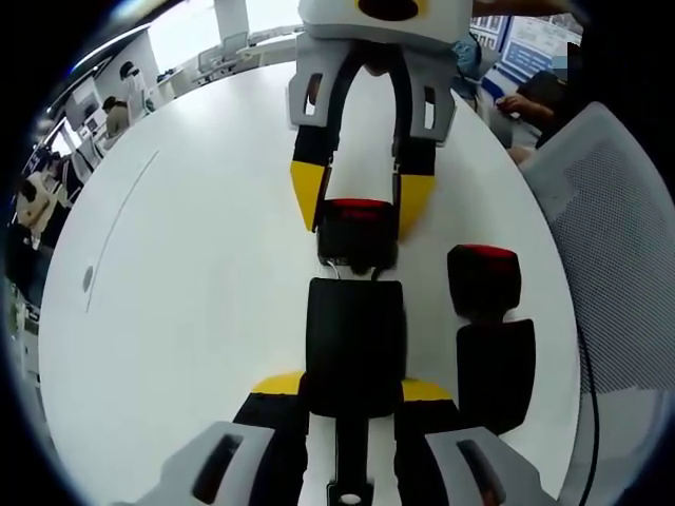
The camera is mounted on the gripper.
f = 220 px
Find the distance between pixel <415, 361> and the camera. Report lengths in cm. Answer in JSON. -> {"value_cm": 12.7}
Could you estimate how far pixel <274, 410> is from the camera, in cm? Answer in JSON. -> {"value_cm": 7.0}
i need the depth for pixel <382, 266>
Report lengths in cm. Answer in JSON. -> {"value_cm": 14.6}
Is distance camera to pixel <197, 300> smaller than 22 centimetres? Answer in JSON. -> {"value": true}
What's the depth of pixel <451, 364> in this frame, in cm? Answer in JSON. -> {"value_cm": 12.6}
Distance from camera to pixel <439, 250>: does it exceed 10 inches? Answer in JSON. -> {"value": false}
